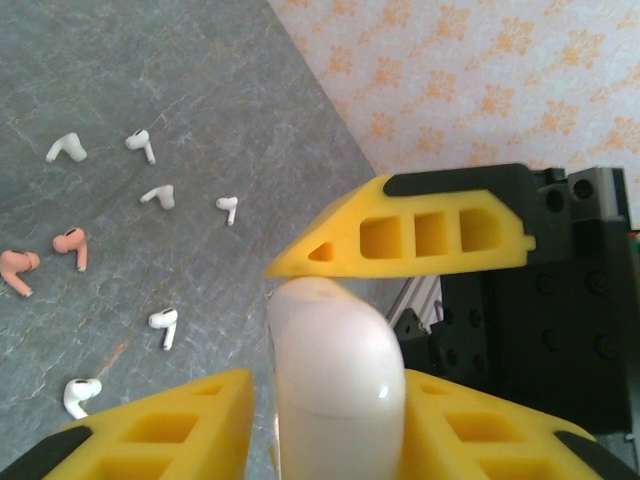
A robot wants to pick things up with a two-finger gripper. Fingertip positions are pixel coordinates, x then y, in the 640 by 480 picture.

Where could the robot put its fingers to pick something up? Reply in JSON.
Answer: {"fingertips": [[58, 121], [83, 179]]}

